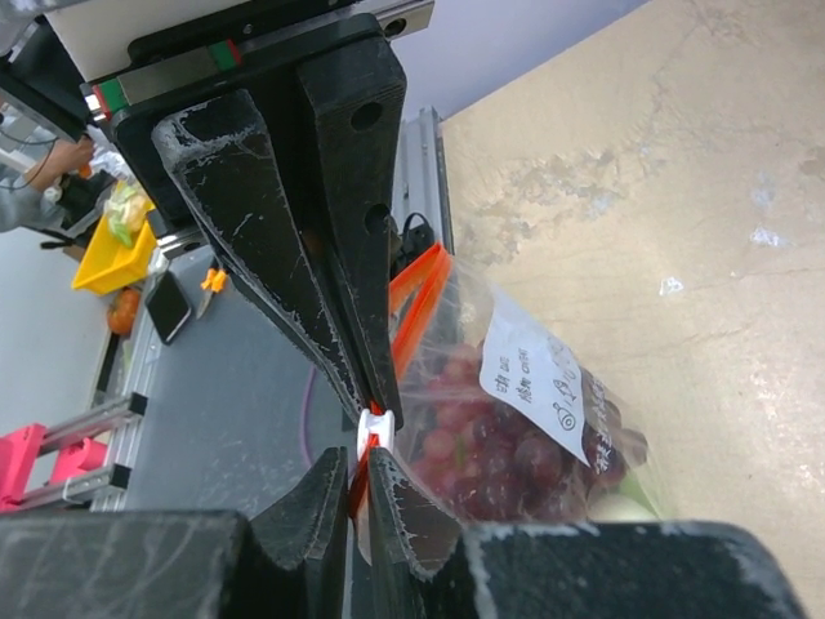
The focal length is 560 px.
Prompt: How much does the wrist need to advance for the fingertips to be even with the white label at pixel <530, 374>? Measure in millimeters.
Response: 86 millimetres forward.

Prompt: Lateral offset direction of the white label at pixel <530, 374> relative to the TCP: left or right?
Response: Hmm, right.

